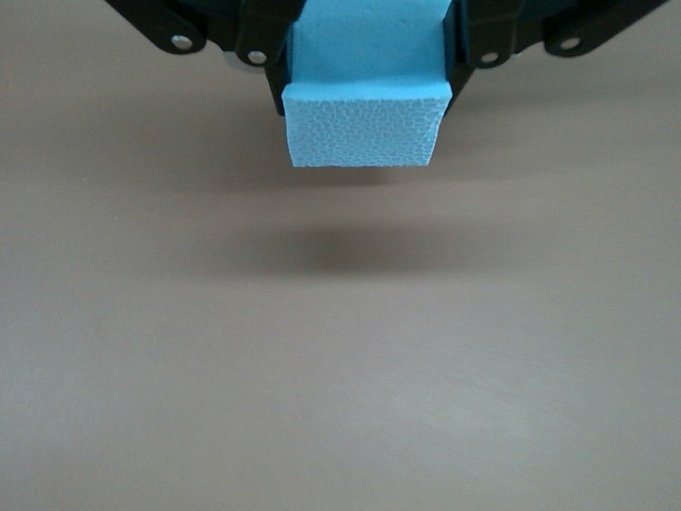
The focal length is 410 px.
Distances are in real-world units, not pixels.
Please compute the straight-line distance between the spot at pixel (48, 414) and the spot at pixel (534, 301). I get 10.7 inches.
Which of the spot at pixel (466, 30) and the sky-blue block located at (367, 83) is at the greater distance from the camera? The sky-blue block located at (367, 83) is the farther one.
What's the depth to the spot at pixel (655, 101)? It's 9.1 inches away.
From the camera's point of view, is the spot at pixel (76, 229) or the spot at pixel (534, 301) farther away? The spot at pixel (76, 229), by depth.
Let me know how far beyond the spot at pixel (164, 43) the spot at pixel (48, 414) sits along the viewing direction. Roughly 4.8 inches farther from the camera.
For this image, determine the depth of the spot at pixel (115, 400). Approximately 8.9 inches.
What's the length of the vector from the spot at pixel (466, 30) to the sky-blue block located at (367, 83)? Estimated: 1.3 inches.
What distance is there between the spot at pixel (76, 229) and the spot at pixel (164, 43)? Best guess: 7.6 inches.
